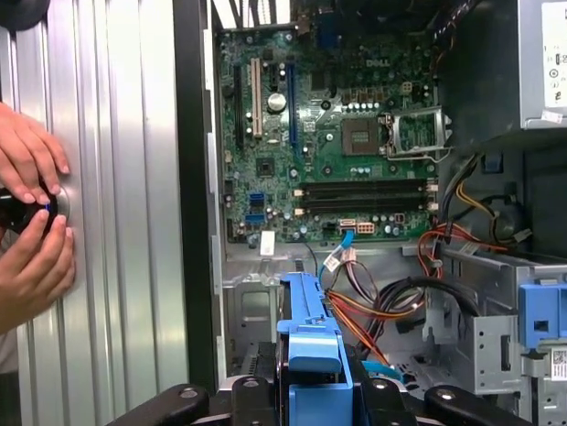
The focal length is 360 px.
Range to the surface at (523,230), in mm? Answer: 413 mm from the camera.
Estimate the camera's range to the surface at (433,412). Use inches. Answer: The surface at (433,412) sits about 4.1 in away.
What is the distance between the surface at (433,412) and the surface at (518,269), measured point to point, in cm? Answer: Approximately 21.5 cm.
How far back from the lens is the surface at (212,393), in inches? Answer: Looks like 10.4 in.
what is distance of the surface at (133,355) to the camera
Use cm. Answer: 44.2 cm from the camera.
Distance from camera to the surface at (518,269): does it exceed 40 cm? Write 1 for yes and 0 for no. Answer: 0
